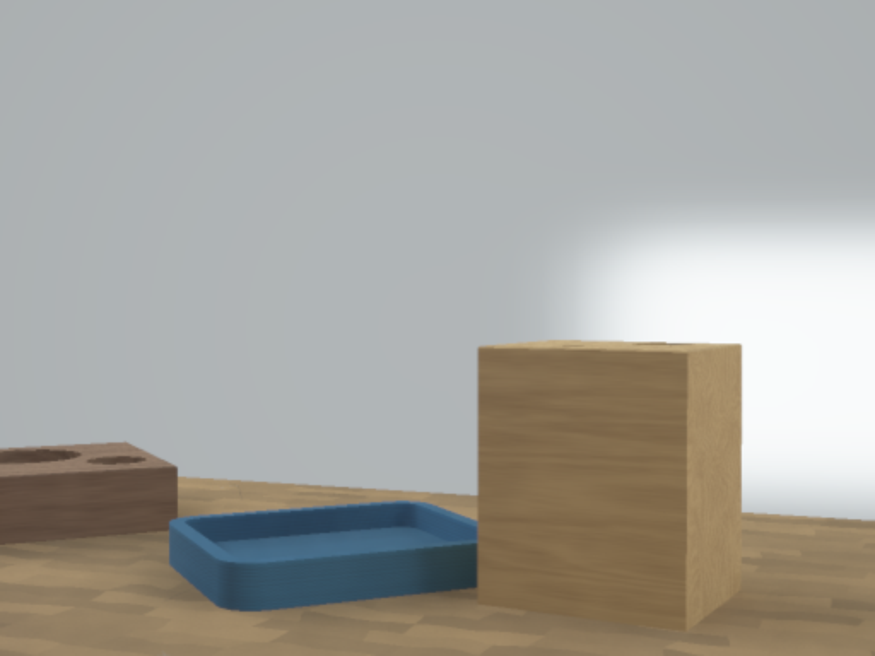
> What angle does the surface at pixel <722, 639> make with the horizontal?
approximately 0 deg
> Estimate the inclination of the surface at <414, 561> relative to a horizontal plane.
approximately 90 deg
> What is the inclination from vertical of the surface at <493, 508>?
approximately 0 deg
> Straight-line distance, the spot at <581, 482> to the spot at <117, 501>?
approximately 8 inches
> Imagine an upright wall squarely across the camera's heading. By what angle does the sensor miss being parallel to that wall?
approximately 2 deg
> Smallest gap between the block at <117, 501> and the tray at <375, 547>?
approximately 2 inches
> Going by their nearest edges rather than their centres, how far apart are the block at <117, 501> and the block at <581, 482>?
approximately 6 inches
